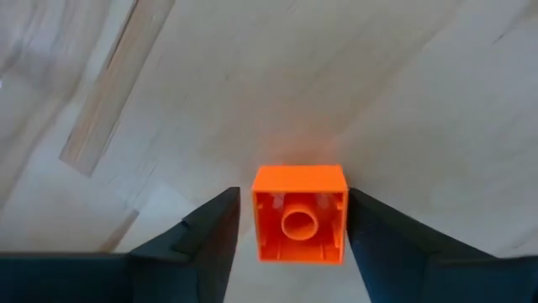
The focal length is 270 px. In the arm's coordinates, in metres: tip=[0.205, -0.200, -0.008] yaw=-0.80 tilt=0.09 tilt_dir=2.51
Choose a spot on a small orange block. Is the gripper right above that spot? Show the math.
Small orange block: at (299, 193)
Going straight down, the gripper lands at: (296, 201)
Offset right in the image ~ 0.001 m
Offset up in the image ~ 0.010 m
Image right, in the arm's axes = (cos(yaw), sin(yaw)) = (cos(-0.80), sin(-0.80)) = (0.697, -0.717)
Image up, in the arm's axes = (-sin(yaw), cos(yaw)) = (0.717, 0.697)
Move = offset right * image right + offset up * image up = 0.001 * (0.697, -0.717) + 0.010 * (0.717, 0.697) = (0.008, 0.006) m
New position = tip + move = (0.205, -0.200) + (0.008, 0.006) = (0.213, -0.194) m
Distance to move = sqrt(0.008**2 + 0.006**2) = 0.010 m
Lined up (within 0.02 m)? 0.010 < 0.02, so yes
